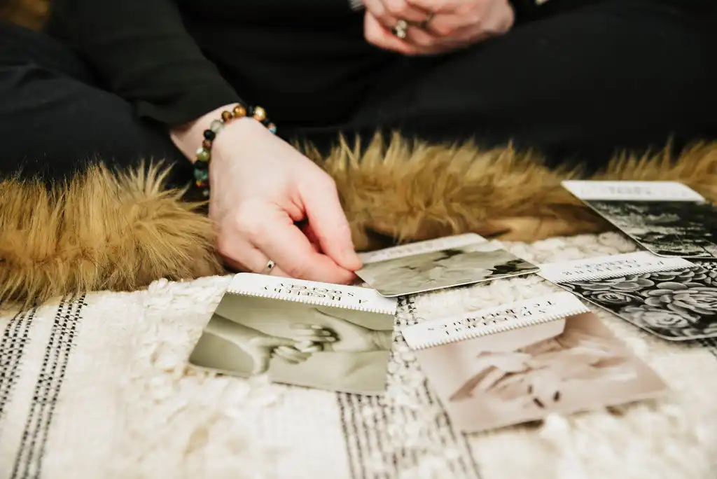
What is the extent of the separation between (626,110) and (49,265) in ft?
2.28

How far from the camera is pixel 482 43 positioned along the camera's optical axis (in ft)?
2.39

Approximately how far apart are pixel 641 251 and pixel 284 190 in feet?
1.20

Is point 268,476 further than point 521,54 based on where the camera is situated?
No

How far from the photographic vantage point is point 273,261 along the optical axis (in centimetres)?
51

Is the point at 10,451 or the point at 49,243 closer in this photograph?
the point at 10,451

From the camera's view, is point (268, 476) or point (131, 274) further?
point (131, 274)

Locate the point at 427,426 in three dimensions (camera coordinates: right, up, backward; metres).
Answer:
(0.04, -0.12, -0.33)

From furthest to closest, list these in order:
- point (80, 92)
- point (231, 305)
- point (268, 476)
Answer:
point (80, 92) > point (231, 305) > point (268, 476)

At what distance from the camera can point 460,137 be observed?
688 millimetres

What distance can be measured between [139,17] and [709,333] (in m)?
0.72

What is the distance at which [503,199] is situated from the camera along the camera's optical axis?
0.58 meters

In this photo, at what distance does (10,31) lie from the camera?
67 cm

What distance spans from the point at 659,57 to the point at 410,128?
0.35 meters

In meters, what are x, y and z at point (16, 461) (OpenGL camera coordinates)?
(-0.21, -0.13, -0.31)

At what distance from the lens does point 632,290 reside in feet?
1.46

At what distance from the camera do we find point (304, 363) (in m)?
0.37

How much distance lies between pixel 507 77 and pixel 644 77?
18 centimetres

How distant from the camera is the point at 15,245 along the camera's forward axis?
437 millimetres

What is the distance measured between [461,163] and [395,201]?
0.33 ft

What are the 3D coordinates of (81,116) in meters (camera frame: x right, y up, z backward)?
(-0.31, 0.14, -0.58)

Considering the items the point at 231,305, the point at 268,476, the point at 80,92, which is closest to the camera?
the point at 268,476

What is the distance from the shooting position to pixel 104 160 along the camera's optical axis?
585mm
